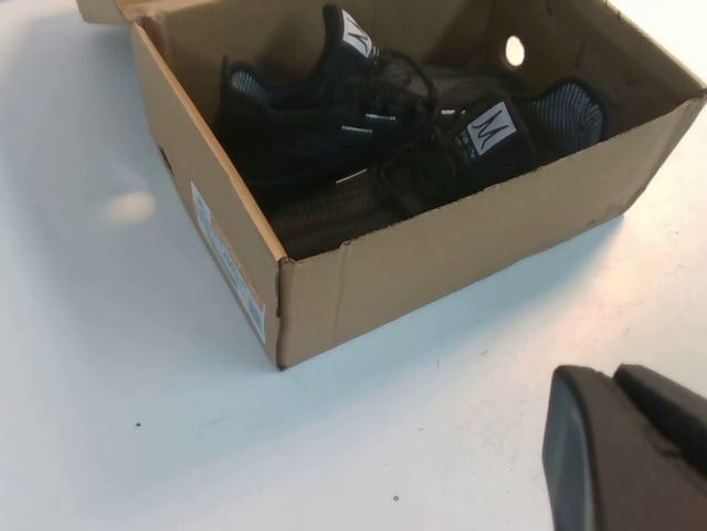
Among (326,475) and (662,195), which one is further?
(662,195)

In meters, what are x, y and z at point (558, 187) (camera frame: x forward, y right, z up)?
(0.433, 0.134, 0.060)

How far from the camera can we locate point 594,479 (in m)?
0.074

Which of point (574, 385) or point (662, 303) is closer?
point (574, 385)

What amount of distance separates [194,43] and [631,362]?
14.42 inches

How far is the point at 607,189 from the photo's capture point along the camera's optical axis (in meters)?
0.485

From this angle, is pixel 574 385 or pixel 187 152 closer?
pixel 574 385

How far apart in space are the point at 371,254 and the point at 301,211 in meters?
0.126

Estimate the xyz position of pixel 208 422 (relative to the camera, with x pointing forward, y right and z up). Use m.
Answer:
(0.411, -0.086, -0.086)

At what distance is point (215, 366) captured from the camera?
1.416 feet

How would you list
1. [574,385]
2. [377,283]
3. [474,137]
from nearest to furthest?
[574,385]
[377,283]
[474,137]

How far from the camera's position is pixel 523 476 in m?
0.413

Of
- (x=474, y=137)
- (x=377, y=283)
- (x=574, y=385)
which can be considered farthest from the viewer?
(x=474, y=137)

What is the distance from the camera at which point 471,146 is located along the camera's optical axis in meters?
0.470

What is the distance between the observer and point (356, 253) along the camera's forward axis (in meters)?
0.351

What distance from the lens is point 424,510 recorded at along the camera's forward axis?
39.6 cm

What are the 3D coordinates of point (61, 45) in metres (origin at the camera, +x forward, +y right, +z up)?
(0.582, -0.248, 0.202)

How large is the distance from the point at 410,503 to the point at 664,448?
33.3 cm

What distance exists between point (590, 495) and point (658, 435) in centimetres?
2.1

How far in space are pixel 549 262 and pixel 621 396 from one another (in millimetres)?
422

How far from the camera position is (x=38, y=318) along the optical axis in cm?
43.9

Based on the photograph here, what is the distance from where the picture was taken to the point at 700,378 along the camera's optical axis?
0.461 meters

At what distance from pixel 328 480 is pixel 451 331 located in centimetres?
13.4
